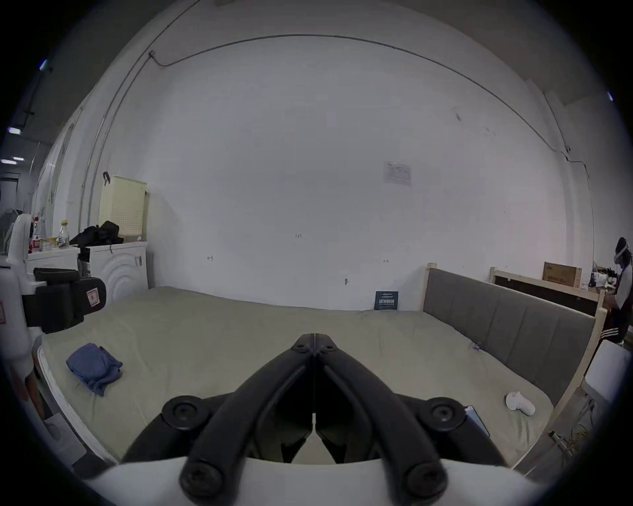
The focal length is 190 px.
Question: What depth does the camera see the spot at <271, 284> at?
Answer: 1215 mm

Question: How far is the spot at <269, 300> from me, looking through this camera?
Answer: 1223 mm

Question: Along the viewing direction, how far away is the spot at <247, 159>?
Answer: 1156 mm

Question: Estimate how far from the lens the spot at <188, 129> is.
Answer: 1115 mm

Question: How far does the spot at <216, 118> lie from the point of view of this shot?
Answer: 1118 mm

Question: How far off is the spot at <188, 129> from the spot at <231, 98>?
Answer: 455 mm

